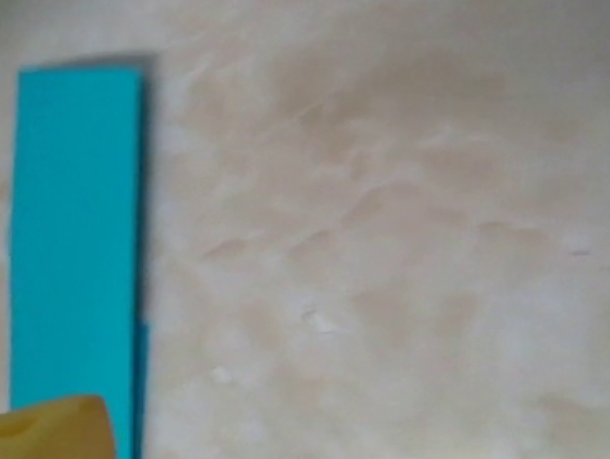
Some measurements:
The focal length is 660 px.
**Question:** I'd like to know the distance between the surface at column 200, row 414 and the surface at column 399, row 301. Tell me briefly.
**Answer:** ~3.9in

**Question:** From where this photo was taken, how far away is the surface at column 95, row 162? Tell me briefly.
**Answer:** 11.0in.

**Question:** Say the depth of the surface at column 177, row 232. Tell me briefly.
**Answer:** 10.1in from the camera.

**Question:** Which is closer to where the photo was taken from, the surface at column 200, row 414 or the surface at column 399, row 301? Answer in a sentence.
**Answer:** I'd say the surface at column 399, row 301.

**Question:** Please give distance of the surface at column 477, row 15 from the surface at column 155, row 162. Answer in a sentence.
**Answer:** They're about 5.5in apart.

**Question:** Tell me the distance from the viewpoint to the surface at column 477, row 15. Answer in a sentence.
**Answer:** The surface at column 477, row 15 sits about 7.0in away.

